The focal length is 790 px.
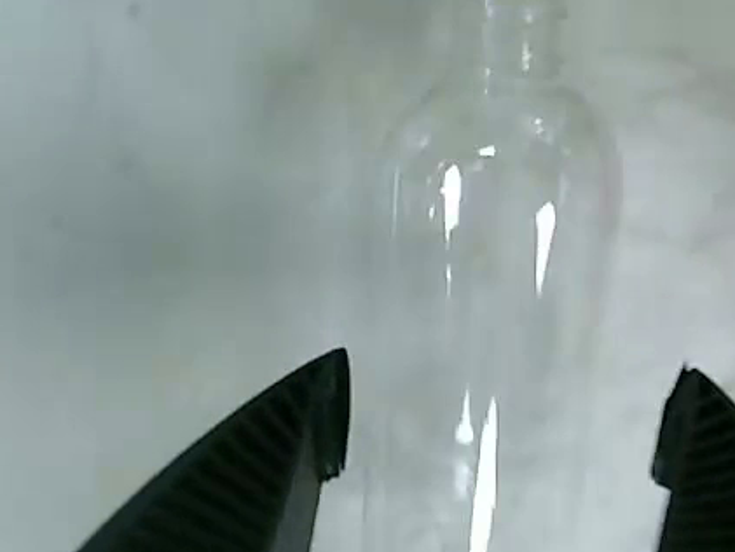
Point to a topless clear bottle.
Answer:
(489, 334)

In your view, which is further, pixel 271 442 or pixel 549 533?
pixel 549 533

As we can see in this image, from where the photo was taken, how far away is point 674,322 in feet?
0.55

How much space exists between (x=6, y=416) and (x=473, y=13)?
5.07 inches

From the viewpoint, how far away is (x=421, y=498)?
0.575ft

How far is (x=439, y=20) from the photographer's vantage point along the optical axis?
0.509ft

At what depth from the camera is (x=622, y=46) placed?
6.16 inches

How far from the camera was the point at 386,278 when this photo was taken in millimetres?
165

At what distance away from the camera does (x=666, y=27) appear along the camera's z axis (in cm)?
15.6

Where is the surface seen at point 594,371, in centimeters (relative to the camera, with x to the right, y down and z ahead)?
(4.9, 2.1, 16.8)

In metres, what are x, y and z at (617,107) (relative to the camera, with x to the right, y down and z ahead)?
(0.051, -0.034, 0.159)

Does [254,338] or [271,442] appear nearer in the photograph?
[271,442]

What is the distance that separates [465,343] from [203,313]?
5.6 cm

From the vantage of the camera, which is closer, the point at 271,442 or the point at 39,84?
the point at 271,442

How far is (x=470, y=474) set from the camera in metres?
0.17

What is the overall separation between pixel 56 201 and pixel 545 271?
0.10 meters

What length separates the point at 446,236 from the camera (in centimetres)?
16.2

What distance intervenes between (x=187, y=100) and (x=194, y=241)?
28 millimetres
